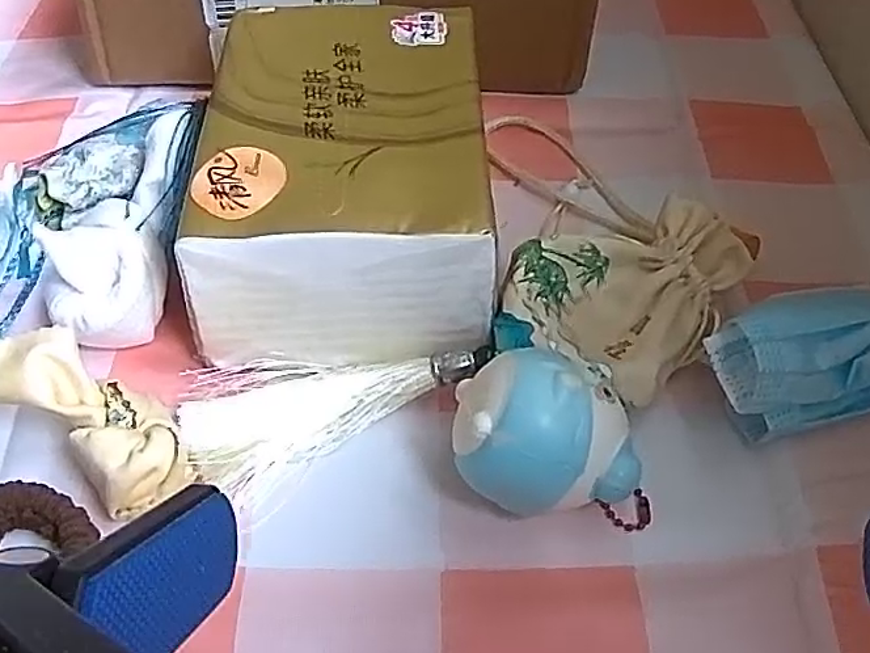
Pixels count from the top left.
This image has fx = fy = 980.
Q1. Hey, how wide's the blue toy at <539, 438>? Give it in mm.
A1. 50 mm

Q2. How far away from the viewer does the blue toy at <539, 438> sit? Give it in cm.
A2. 25.7 cm

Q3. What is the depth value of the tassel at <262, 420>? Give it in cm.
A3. 29.8 cm

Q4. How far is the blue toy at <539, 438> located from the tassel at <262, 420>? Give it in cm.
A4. 9.7 cm

